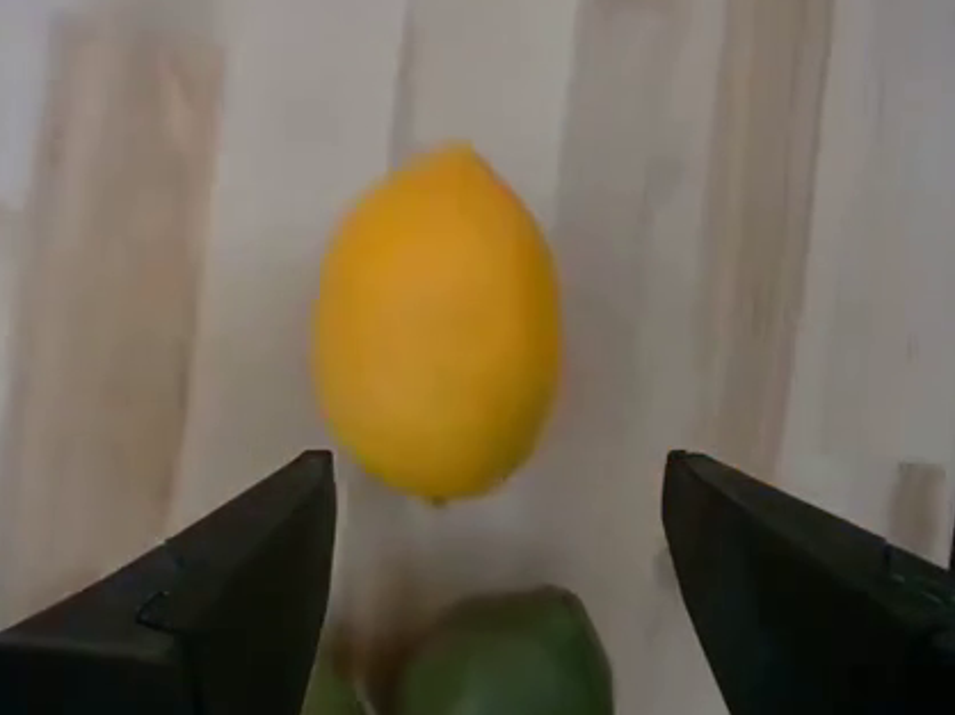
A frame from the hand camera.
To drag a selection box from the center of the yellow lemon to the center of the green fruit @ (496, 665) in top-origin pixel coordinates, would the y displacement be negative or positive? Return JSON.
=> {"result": "positive"}
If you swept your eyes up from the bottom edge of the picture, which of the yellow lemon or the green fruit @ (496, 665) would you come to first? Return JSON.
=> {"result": "the green fruit"}
